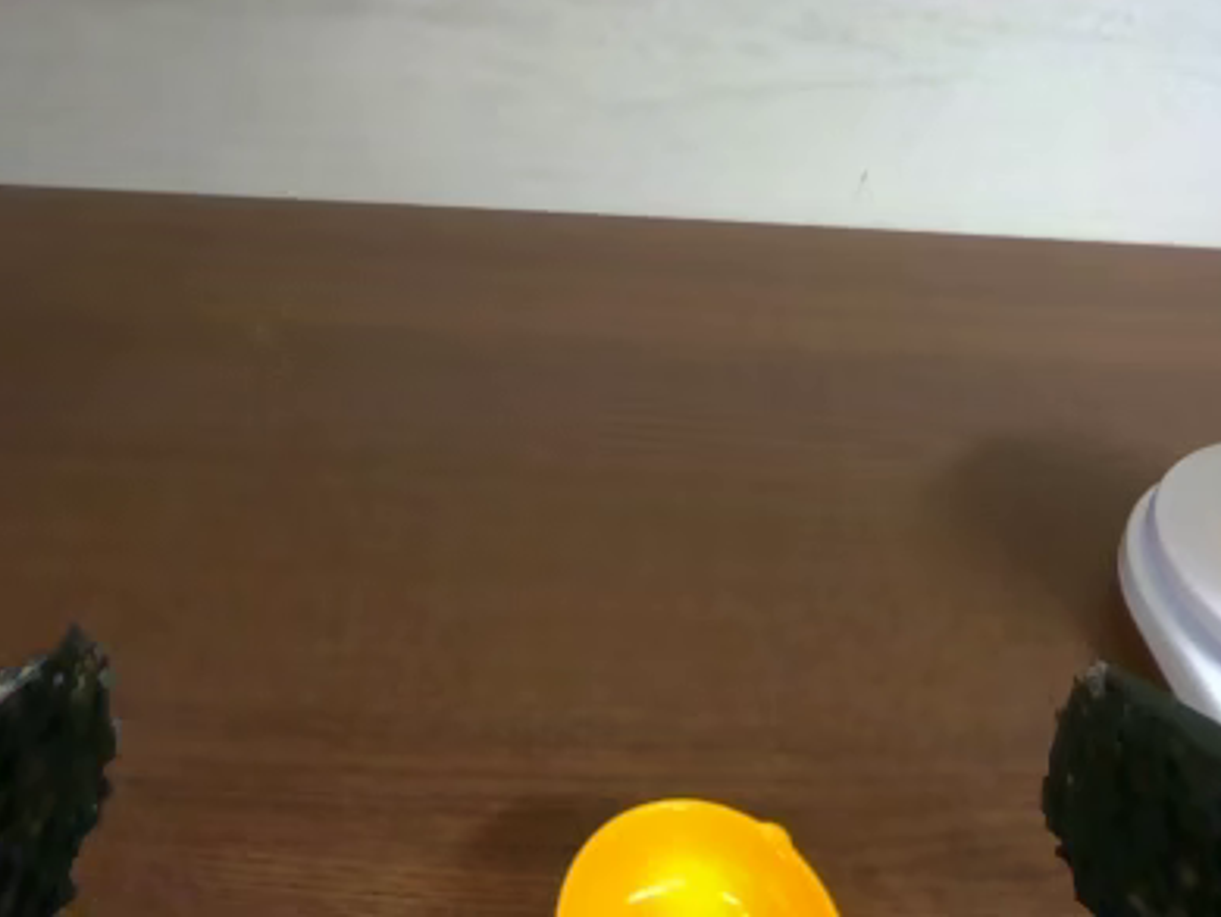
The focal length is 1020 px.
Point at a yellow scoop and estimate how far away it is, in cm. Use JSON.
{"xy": [684, 859], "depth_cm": 23.4}
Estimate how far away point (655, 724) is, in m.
0.303
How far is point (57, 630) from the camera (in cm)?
32.4
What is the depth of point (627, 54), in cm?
57.6
